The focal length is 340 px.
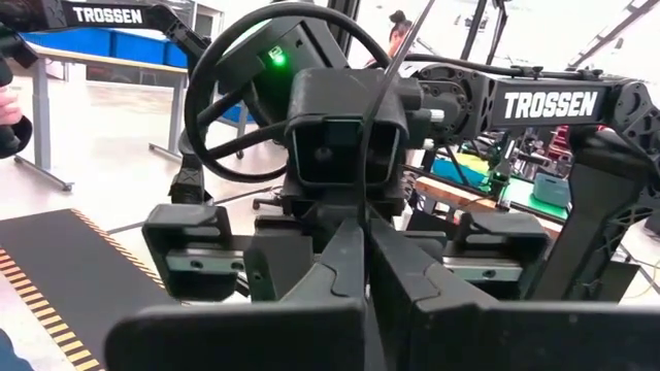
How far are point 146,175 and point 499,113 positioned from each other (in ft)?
11.319

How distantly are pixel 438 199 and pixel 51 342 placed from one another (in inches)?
74.69

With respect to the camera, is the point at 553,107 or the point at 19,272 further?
the point at 19,272

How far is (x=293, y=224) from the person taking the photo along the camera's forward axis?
6.04 inches

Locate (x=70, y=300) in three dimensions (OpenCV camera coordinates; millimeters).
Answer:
(-1226, 548, 1571)

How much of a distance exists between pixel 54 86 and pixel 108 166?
3352 millimetres

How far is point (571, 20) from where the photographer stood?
12.286ft

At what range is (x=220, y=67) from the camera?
18.5 cm

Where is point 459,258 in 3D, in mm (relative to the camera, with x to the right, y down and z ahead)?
(61, 35, 158)

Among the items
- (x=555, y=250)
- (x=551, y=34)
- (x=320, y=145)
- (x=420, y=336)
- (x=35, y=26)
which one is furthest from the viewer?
(x=551, y=34)

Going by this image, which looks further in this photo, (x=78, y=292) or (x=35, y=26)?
(x=78, y=292)

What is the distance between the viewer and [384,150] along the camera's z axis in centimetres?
13.8

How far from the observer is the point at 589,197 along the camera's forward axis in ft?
1.135

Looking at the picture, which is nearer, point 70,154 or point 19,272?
point 19,272

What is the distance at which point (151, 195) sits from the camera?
9.305 ft

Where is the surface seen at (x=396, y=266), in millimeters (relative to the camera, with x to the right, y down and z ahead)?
(15, 18, 74)

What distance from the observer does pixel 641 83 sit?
27.6 centimetres

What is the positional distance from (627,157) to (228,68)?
36.5 centimetres

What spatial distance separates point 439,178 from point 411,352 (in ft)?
6.859

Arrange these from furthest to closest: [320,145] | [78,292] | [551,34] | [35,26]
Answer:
[551,34] > [78,292] > [35,26] > [320,145]

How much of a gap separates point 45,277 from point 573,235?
2188mm

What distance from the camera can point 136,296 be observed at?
1.698 m

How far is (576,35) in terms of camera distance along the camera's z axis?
3.778 m
